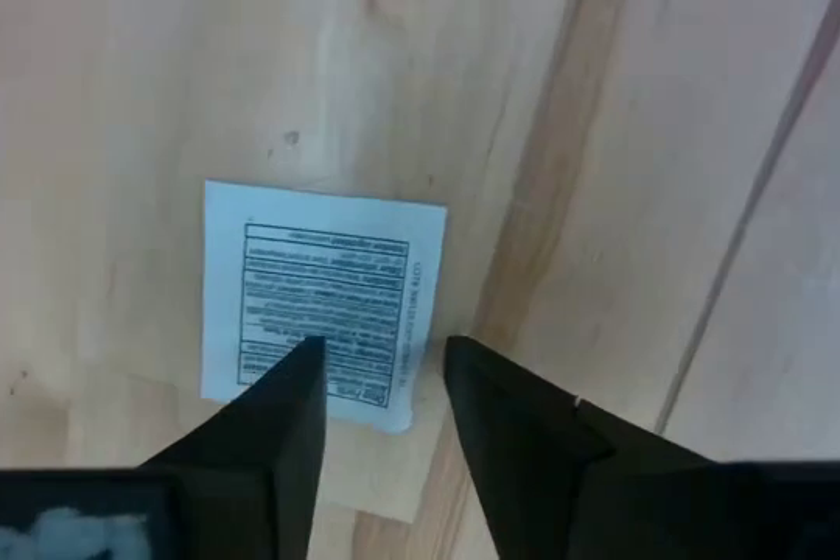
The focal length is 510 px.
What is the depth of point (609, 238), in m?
0.084
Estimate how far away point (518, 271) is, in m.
0.087
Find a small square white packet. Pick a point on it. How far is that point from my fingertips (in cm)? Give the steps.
Where the fingertips would meet: at (402, 367), depth ≈ 10.9 cm
Small square white packet: at (322, 296), depth ≈ 9.2 cm
Forward = object depth - fingertip depth = 9.2 - 10.9 = -1.7 cm
Right of the fingertips ≈ -1.6 cm
Down from the fingertips ≈ -1.6 cm
Straight-line distance = sqrt(forward^2 + right^2 + down^2) = sqrt((-1.7)^2 + (-1.6)^2 + (-1.6)^2) = 2.8 cm
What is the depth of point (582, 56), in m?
0.077
